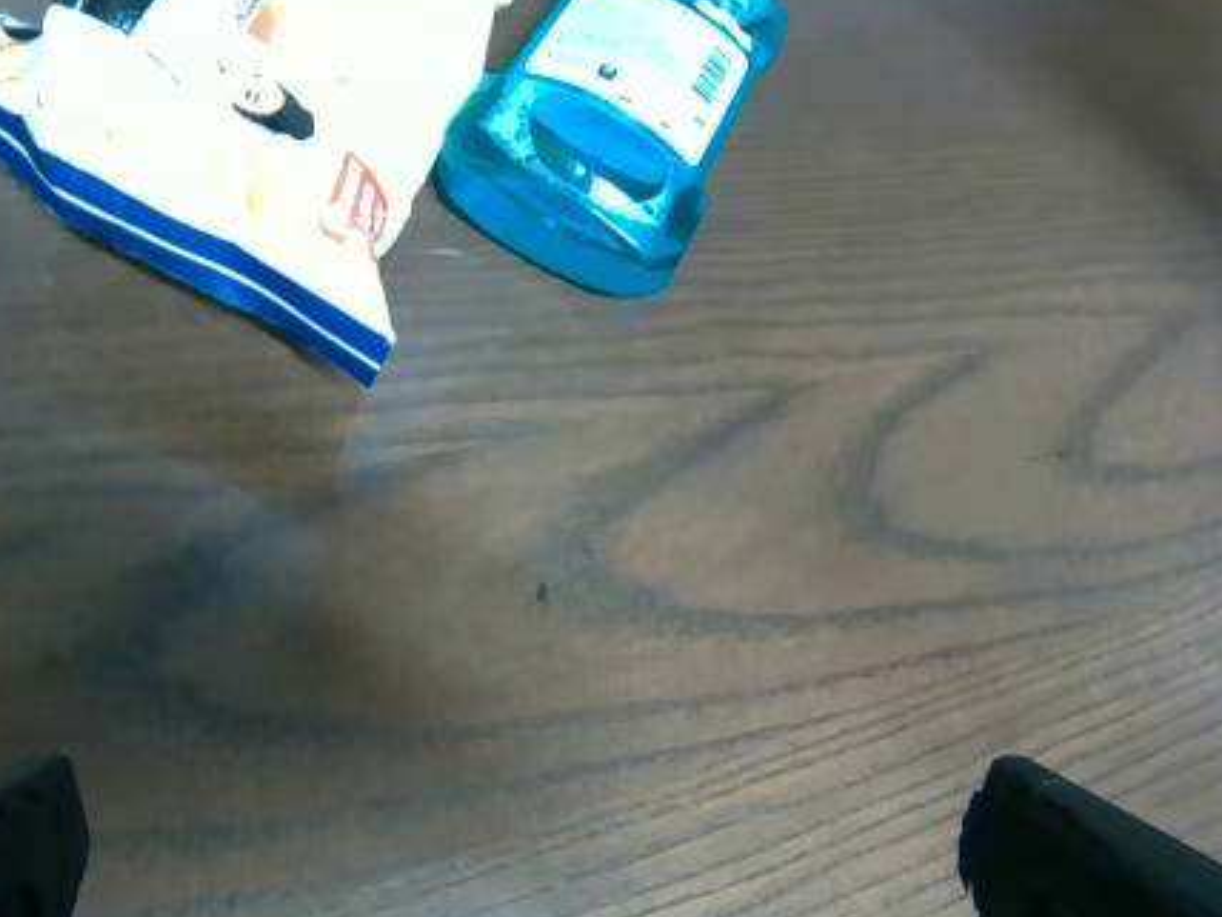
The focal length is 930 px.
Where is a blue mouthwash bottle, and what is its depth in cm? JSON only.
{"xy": [586, 135], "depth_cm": 26.0}
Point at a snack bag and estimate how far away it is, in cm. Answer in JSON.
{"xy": [218, 107], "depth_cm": 20.5}
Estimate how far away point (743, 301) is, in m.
0.296
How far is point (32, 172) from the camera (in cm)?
22.5
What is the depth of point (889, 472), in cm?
28.8
